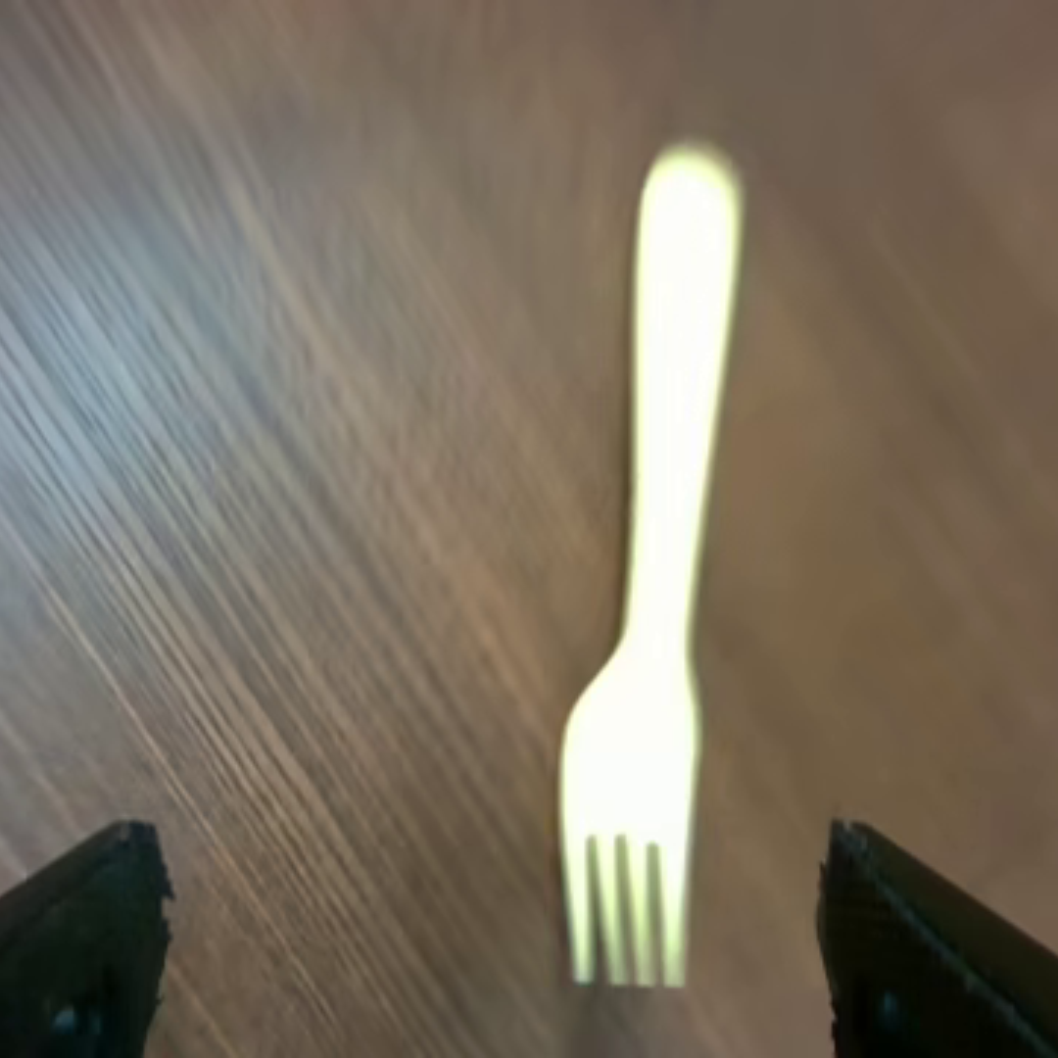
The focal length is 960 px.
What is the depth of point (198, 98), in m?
0.175
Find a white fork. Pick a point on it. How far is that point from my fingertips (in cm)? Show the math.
Where the fingertips would meet: at (490, 870), depth ~ 9.5 cm
White fork: at (630, 739), depth ~ 17.3 cm
Forward = object depth - fingertip depth = 17.3 - 9.5 = 7.8 cm
Right of the fingertips ~ 2.4 cm
Down from the fingertips ~ 0.4 cm
Total distance = sqrt(forward**2 + right**2 + down**2) = sqrt(7.8**2 + 2.4**2 + 0.4**2) = 8.2 cm
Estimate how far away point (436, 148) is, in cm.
18.8
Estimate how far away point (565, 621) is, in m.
0.179
